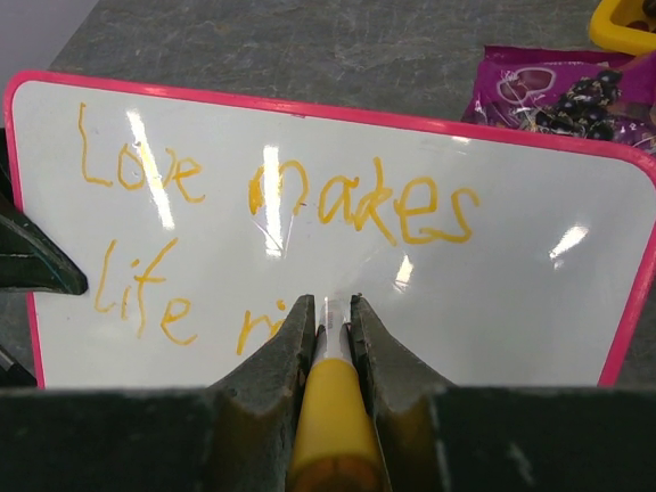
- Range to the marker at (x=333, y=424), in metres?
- 0.071 m.
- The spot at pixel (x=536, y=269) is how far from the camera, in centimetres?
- 19.0 cm.
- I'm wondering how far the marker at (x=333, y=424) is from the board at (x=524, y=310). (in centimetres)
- 15.2 cm.
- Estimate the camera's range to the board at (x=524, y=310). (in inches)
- 7.7 in.
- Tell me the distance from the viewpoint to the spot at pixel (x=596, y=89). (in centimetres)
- 28.3 cm.
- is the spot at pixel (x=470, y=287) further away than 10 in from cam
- Nope.
